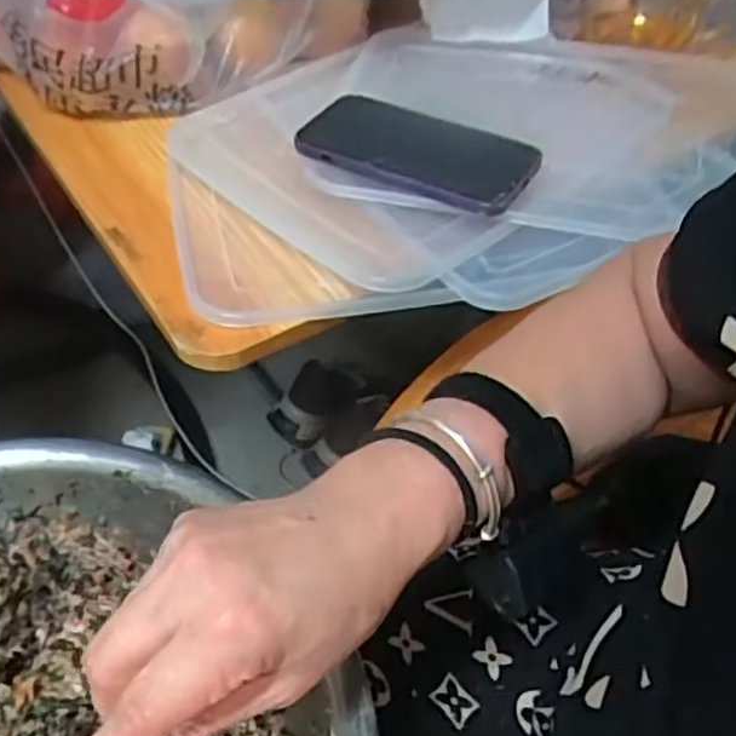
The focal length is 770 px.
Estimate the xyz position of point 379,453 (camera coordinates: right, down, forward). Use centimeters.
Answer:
(0.5, 3.6, 32.8)

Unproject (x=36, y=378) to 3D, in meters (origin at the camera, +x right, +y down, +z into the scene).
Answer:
(-0.595, 0.019, 1.372)

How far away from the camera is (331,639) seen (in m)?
0.27

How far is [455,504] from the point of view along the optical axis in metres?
0.32

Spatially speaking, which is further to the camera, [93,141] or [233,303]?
[93,141]

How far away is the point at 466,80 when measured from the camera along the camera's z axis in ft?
2.09

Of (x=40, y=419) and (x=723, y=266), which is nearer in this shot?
(x=723, y=266)

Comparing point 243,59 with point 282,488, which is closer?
point 243,59

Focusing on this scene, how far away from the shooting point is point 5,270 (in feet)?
4.90

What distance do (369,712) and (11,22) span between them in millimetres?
563

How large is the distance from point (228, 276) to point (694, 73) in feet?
1.42

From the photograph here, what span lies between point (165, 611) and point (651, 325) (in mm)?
259

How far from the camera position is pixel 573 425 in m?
0.37

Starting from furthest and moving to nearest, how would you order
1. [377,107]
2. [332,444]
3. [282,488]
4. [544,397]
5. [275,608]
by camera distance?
1. [282,488]
2. [332,444]
3. [377,107]
4. [544,397]
5. [275,608]

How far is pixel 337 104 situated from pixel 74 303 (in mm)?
1047

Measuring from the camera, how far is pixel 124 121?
2.083 feet

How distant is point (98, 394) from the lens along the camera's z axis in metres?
1.42

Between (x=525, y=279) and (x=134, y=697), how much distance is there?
344mm

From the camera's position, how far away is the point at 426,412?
13.46 inches

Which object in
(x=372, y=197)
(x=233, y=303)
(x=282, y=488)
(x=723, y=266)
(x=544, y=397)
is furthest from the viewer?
(x=282, y=488)

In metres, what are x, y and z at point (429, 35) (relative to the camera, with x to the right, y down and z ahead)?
(0.053, -0.290, 0.678)

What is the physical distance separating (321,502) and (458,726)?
0.28 metres

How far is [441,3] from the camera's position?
0.65 m
